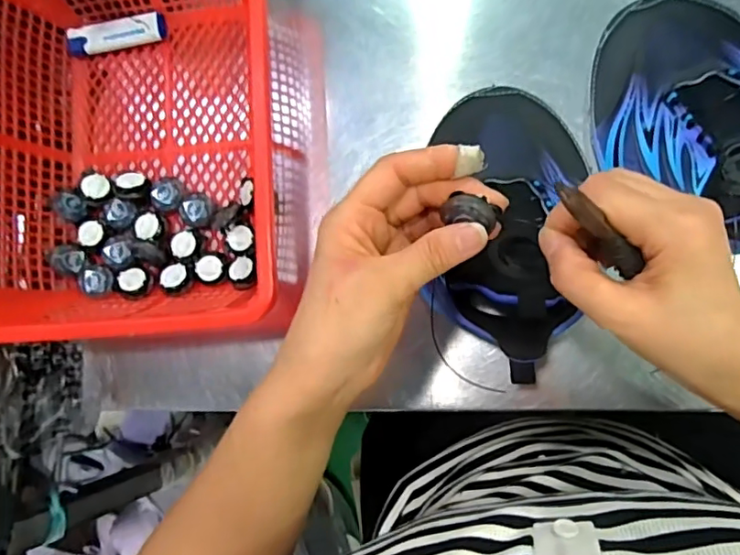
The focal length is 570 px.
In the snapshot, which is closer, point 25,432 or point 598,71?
point 598,71

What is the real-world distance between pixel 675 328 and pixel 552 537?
11.0 cm

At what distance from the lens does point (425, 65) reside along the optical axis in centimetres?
47.0

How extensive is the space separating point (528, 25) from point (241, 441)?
0.376 m

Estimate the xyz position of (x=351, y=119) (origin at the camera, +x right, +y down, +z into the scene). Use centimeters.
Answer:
(-1.4, -13.1, 48.3)

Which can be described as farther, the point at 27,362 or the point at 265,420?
the point at 27,362

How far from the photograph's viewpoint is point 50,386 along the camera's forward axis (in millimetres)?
515

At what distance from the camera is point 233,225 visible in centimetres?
46.3

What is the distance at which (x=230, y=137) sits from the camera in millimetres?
494

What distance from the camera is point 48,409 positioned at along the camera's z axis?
1.706 feet

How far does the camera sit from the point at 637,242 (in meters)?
0.240

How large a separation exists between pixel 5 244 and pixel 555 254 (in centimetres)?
40.9

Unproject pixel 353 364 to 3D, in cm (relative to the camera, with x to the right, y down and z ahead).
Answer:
(-0.7, 4.4, 29.1)

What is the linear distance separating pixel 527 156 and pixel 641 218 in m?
0.198

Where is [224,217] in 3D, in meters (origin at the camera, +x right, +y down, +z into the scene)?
(-0.109, -0.046, 0.458)

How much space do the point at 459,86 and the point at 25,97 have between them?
347 millimetres

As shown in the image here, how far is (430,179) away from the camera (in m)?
0.291

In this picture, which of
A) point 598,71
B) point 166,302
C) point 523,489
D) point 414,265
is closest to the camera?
point 414,265

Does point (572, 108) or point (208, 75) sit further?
point (208, 75)

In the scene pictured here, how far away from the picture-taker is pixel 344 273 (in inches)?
11.11

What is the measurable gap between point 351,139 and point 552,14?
7.51 inches

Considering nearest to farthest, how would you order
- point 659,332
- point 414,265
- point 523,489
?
point 659,332
point 414,265
point 523,489

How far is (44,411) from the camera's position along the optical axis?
51.8 cm
